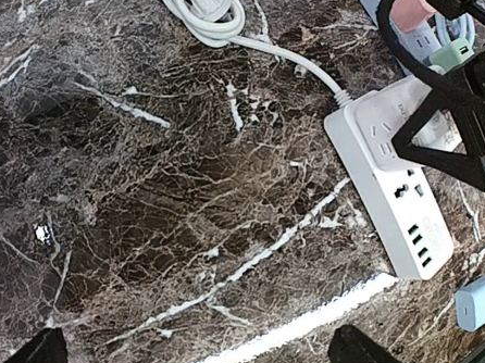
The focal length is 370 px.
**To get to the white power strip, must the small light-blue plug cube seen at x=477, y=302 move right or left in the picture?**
left

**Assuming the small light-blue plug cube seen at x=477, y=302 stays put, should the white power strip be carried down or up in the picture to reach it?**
down

